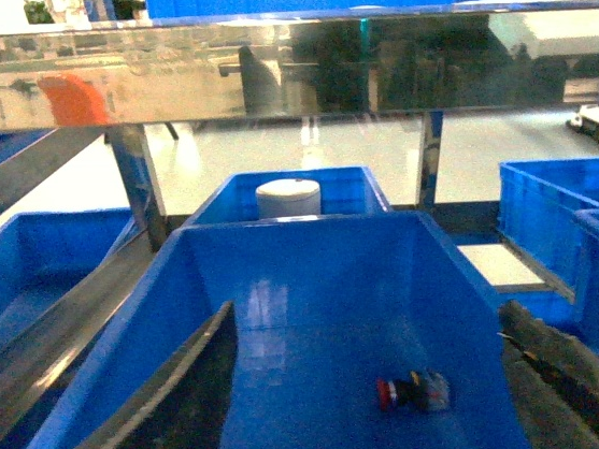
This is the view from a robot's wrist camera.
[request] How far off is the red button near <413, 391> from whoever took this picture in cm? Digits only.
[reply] 49
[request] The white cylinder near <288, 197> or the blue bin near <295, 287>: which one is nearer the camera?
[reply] blue bin
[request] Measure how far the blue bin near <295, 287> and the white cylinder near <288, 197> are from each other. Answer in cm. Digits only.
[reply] 32
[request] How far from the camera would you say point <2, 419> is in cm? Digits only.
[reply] 53
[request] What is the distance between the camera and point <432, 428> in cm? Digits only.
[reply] 46
